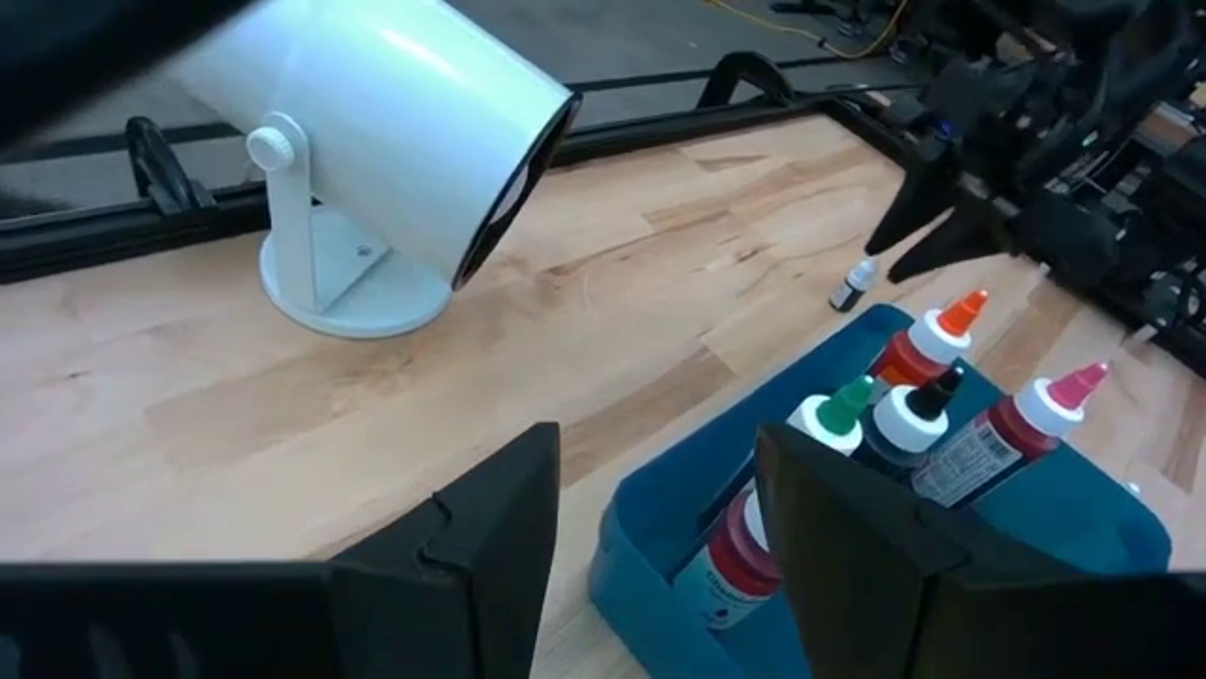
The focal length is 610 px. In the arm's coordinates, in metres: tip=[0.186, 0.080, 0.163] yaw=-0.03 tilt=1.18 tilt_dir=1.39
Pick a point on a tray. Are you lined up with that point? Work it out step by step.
Tray: pixel (1061, 506)
Where the gripper would land if lowered vertically: below the image
Error right in the image ≈ 0.303 m
Error up in the image ≈ 0.116 m
Image right, in the arm's axes = (cos(yaw), sin(yaw)) = (cos(-0.03), sin(-0.03)) = (1.000, -0.030)
Image up, in the arm's axes = (-sin(yaw), cos(yaw)) = (0.030, 1.000)
Move = error right × image right + error up × image up = 0.303 × (1.000, -0.030) + 0.116 × (0.030, 1.000) = (0.306, 0.107) m
Goal = tip + move = (0.186, 0.080) + (0.306, 0.107) = (0.492, 0.187) m
Length of the move = √(0.306² + 0.107²) = 0.324 m
Lined up (within 0.02 m)? 0.324 ≥ 0.02, so no
